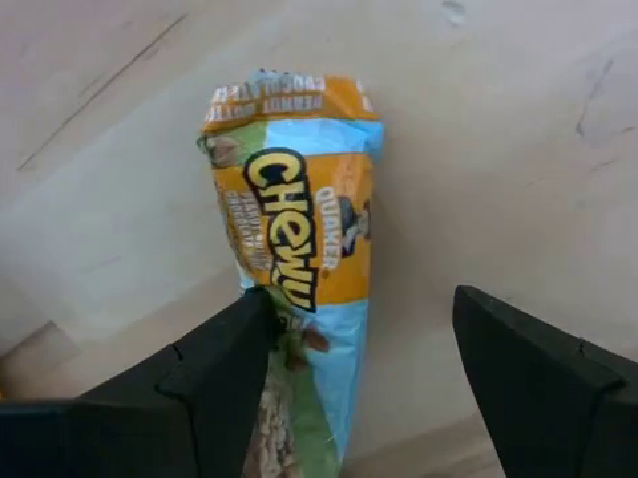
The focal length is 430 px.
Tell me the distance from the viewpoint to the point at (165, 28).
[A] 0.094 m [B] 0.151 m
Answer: [A]
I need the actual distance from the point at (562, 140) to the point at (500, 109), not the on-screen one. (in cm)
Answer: 1.6 cm
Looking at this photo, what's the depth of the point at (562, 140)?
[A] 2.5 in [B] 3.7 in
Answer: [B]
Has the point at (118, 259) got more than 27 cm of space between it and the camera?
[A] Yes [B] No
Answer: [B]
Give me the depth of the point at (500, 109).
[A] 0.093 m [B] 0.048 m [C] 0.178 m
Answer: [A]
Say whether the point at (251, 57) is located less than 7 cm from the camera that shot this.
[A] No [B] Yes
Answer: [A]
